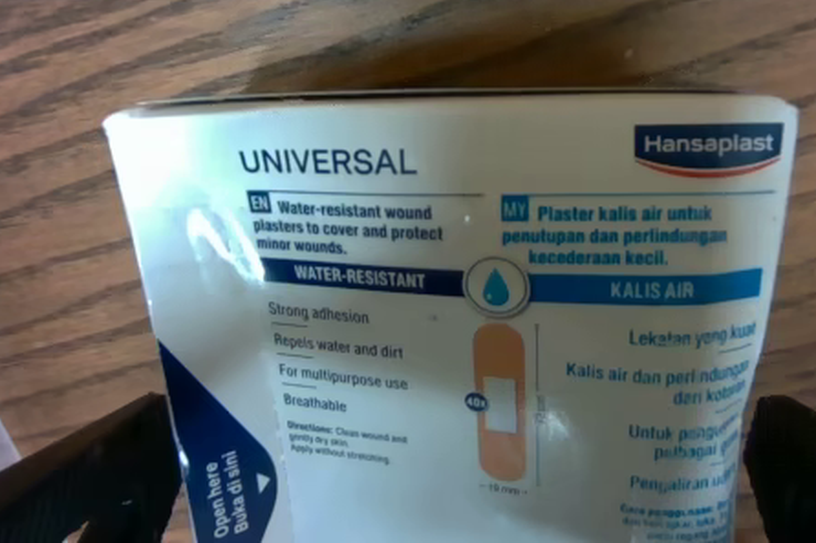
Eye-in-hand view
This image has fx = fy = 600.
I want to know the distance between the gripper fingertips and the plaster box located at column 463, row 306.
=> ~1.3 inches
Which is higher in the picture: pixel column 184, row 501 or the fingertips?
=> the fingertips
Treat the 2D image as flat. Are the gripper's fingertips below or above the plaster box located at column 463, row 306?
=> below
